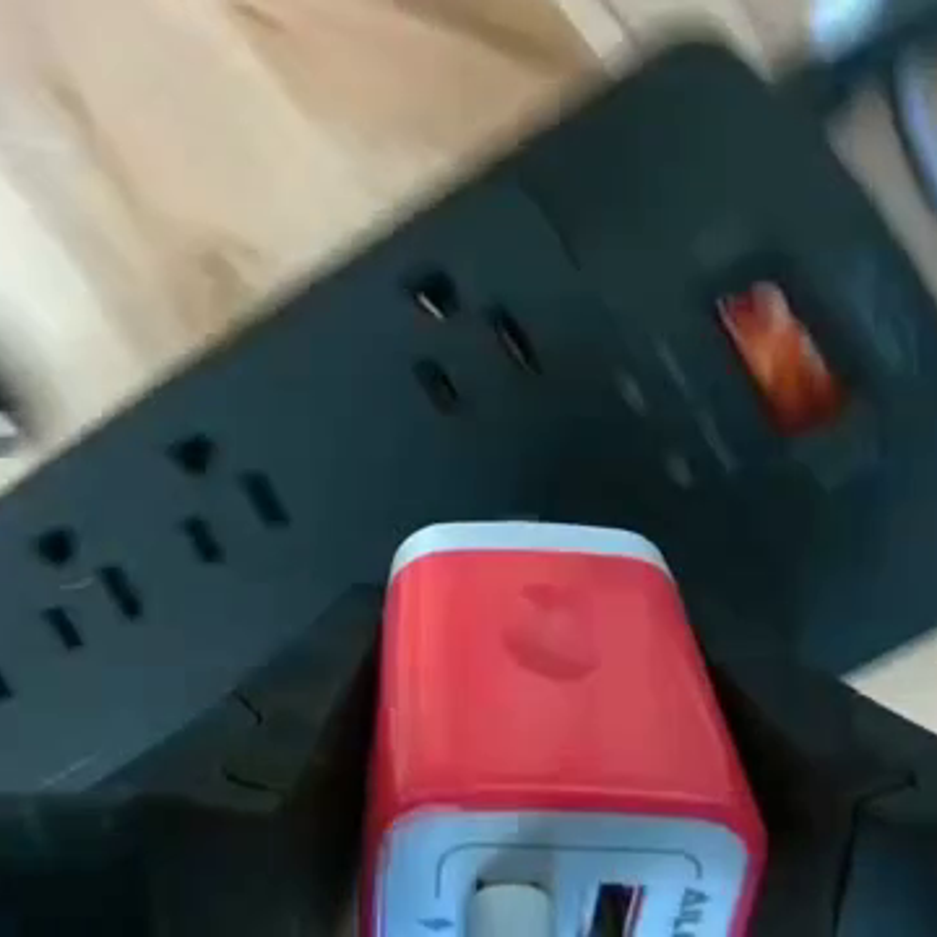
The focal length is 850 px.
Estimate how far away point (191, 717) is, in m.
0.138
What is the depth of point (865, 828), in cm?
5.7
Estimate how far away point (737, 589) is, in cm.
12.0
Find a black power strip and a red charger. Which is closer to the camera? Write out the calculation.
Black power strip: at (495, 376), depth ≈ 12.3 cm
Red charger: at (566, 823), depth ≈ 6.4 cm
Compare the depths: 6.4 < 12.3
Answer: red charger
